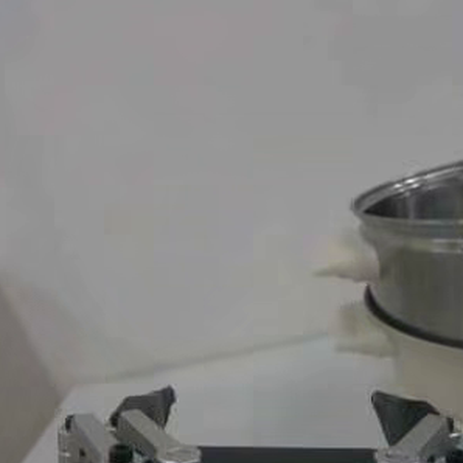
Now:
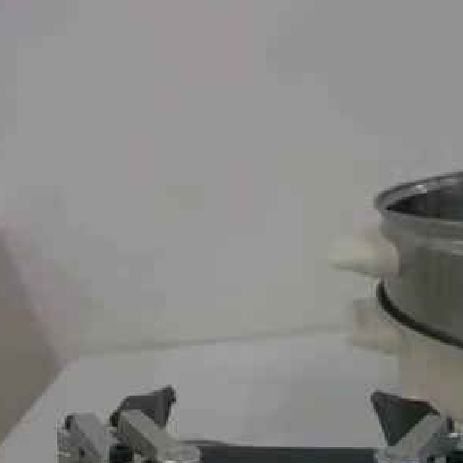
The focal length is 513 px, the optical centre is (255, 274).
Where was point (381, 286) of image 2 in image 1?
[368, 291]
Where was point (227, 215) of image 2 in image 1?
[215, 232]
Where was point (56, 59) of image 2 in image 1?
[30, 96]
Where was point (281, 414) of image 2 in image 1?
[287, 426]
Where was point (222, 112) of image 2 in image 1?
[200, 131]
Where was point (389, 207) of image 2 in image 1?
[366, 211]
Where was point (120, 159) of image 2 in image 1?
[103, 187]
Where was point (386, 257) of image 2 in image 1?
[366, 261]
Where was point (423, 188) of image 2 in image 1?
[400, 188]
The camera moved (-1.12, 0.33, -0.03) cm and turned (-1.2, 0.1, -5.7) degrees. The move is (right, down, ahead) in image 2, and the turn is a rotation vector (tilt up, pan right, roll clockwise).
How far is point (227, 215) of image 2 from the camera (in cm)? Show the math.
Same point in image 1: (215, 232)
Lens distortion: small
Corrected for the turn = (215, 232) rotated by (1.2, -0.1, 5.7) degrees = (219, 217)
Disparity in x = 219 - 227 = -8 px, too small to triangulate
Depth ≈ 67.5 cm
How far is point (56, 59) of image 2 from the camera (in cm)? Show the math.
Same point in image 1: (30, 96)
Lens distortion: small
Corrected for the turn = (30, 96) rotated by (1.2, -0.1, 5.7) degrees = (47, 62)
Disparity in x = 47 - 56 = -9 px, too small to triangulate
Depth ≈ 62.8 cm
